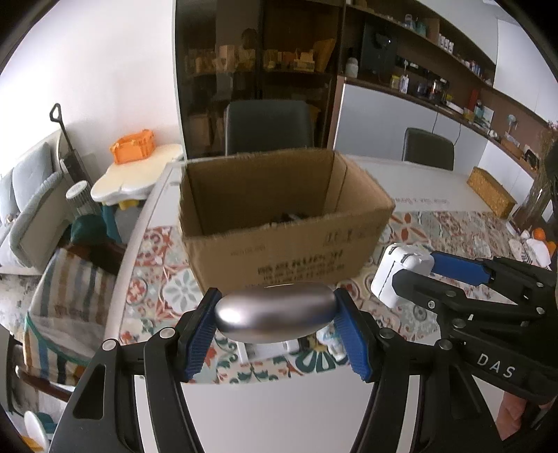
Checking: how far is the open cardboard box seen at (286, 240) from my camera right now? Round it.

It's 8 in away.

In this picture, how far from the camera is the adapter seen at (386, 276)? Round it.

Estimated at 6 in.

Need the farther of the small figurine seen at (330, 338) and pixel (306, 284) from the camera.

It would be the small figurine seen at (330, 338).

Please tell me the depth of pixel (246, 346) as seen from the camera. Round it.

The depth is 10 in.

